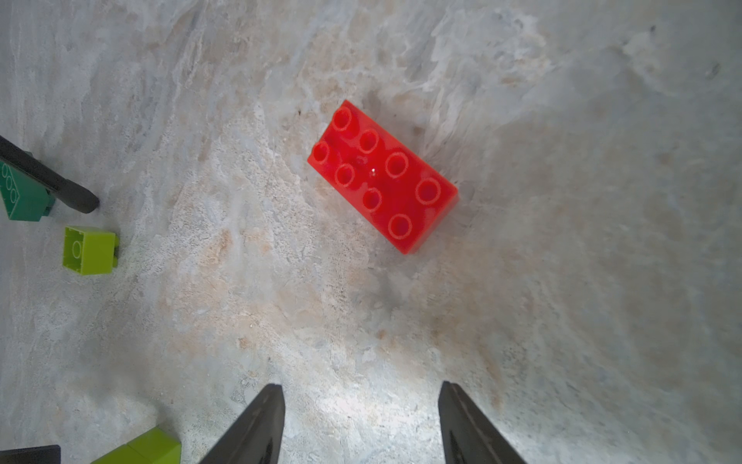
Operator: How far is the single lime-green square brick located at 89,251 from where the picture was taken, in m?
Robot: 0.202 metres
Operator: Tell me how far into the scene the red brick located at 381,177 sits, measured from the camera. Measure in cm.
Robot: 11.0 centimetres
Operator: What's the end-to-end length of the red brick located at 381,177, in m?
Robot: 0.064 metres
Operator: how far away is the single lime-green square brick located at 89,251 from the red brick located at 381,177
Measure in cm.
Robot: 24.0 centimetres
